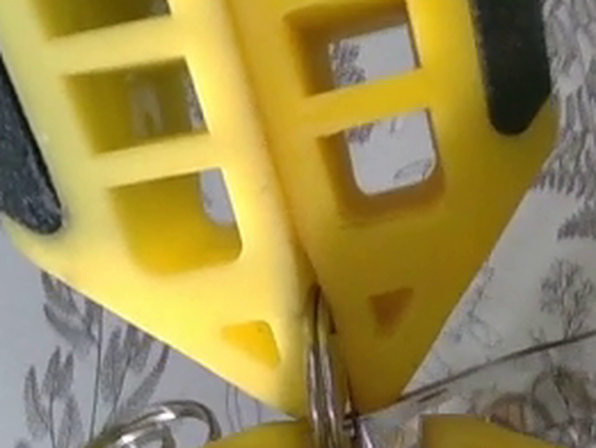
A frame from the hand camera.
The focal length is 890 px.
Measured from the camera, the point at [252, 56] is 76 mm away.
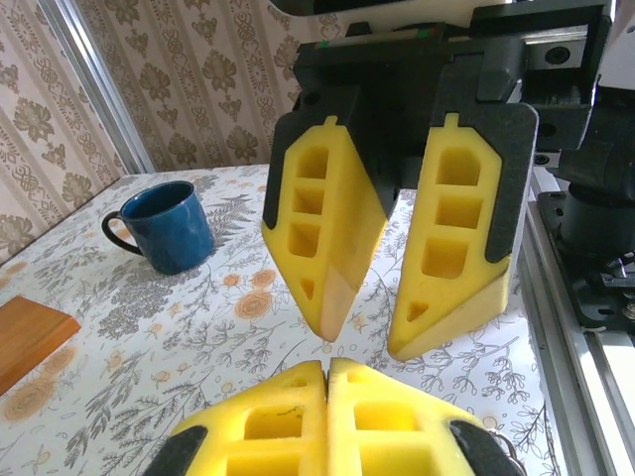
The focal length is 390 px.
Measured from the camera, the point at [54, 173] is 677 mm away.
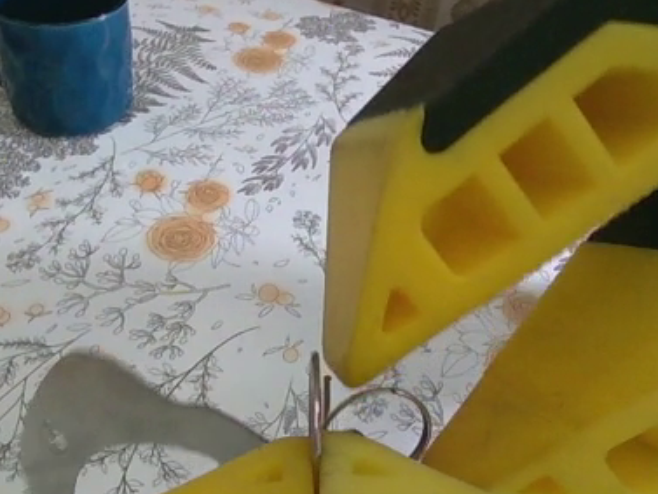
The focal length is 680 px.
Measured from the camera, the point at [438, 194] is 84 mm away.
